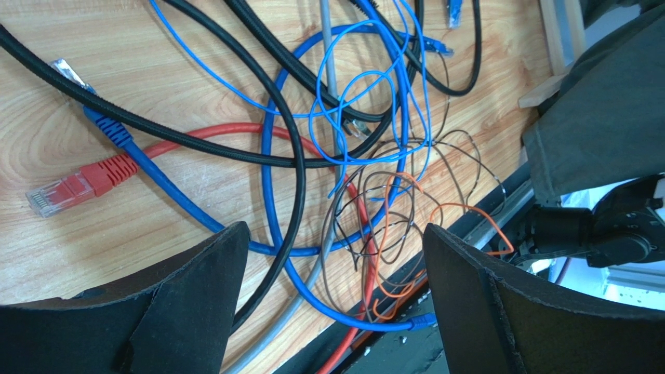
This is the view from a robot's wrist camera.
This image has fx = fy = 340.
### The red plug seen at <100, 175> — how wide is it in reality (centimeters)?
1.3cm.

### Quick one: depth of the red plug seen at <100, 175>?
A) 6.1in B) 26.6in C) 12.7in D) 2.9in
A

